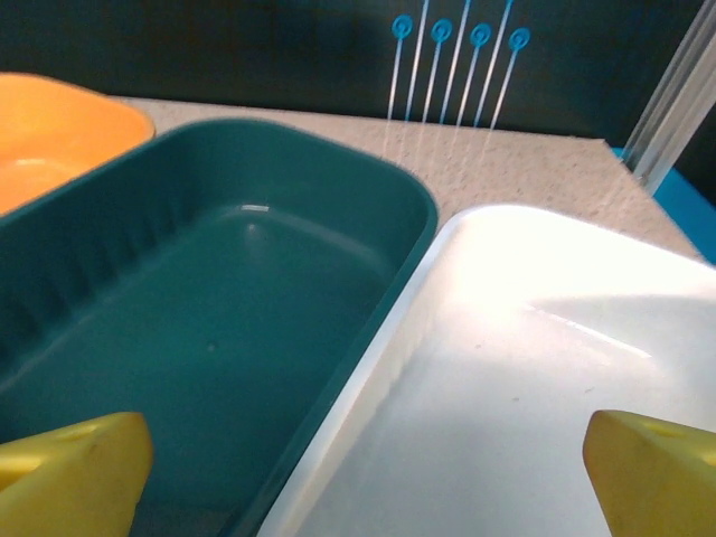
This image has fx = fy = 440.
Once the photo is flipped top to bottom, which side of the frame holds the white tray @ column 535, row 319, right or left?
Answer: Right.
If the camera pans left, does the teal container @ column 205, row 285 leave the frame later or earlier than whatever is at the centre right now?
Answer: Later.
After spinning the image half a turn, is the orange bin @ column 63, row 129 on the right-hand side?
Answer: Yes.
